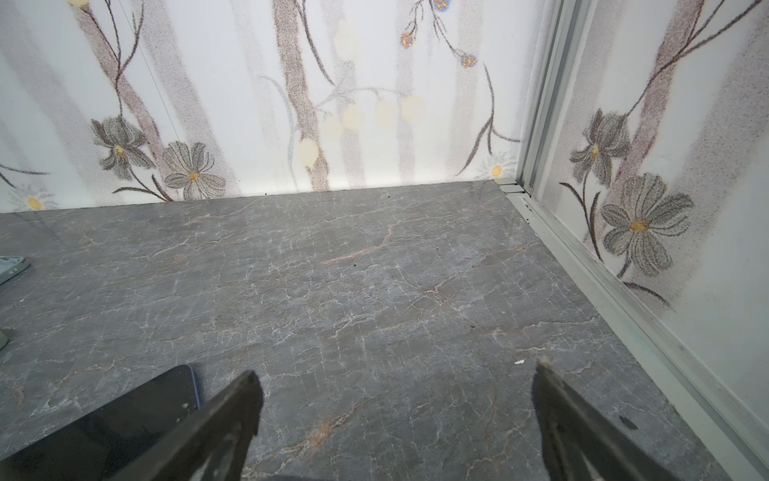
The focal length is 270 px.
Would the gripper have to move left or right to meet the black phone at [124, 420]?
Left
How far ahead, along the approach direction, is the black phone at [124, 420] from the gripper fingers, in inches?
2.1 in
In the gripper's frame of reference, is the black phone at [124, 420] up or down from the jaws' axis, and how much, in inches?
Down 4.3 in
